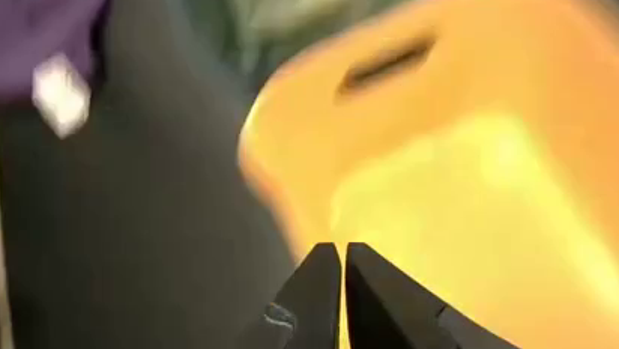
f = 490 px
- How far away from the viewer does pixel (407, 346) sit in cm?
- 6.5 centimeters
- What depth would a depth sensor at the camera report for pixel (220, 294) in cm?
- 34.9 centimeters
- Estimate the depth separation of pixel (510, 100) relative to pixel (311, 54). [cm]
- 6.2 centimeters
